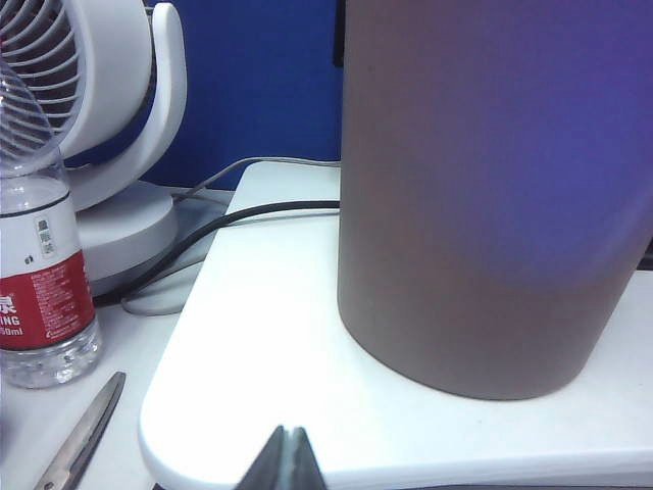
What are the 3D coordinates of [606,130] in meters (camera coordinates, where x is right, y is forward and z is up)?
(0.098, 0.169, 0.042)

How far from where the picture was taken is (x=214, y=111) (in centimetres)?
59.4

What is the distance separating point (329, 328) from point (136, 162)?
0.248 meters

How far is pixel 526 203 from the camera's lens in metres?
0.185

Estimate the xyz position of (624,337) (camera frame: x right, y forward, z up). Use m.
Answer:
(0.189, 0.304, -0.059)

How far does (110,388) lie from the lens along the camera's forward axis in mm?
307

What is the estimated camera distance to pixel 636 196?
0.617 feet

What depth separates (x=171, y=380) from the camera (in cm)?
24.3

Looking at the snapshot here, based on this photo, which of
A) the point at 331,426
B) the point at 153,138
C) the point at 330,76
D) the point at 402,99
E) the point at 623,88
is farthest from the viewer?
the point at 330,76

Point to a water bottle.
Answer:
(40,266)

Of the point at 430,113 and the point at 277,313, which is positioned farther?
the point at 277,313

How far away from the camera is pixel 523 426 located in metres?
0.234

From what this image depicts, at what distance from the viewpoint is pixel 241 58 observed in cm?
56.2

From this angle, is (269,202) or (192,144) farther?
(192,144)

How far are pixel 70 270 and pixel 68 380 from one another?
8.0 centimetres

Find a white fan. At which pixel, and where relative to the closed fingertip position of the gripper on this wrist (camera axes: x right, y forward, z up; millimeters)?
[102,123], offset (-168, 260, 132)

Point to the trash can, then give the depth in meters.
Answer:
(491, 194), 0.187 meters

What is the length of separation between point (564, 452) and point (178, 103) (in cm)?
38.8

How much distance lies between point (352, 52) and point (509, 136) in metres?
0.084

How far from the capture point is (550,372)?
242 mm
